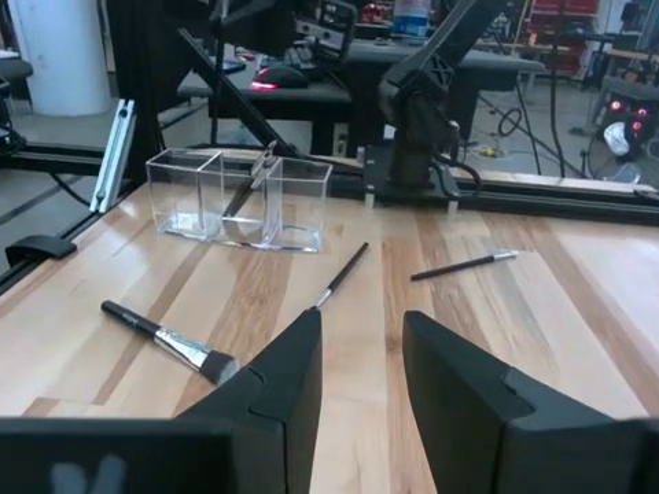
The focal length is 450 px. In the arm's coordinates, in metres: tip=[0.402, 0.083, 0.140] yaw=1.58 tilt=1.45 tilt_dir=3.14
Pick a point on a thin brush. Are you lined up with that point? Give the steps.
Thin brush: pixel (247, 181)
Going straight down, the gripper lands: below the image
Gap right in the image: about -0.073 m
Gap up in the image: about 0.320 m
Image right, in the arm's axes = (cos(yaw), sin(yaw)) = (cos(1.58), sin(1.58)) = (-0.009, 1.000)
Image up, in the arm's axes = (-sin(yaw), cos(yaw)) = (-1.000, -0.009)
Move = gap right * image right + gap up * image up = -0.073 * (-0.009, 1.000) + 0.320 * (-1.000, -0.009) = (-0.319, -0.076) m
Target = tip + move = (0.402, 0.083) + (-0.319, -0.076) = (0.083, 0.007) m
Length of the move = sqrt((-0.319)^2 + (-0.076)^2) = 0.328 m
Lined up (within 0.02 m)? 0.328 >= 0.02, so no
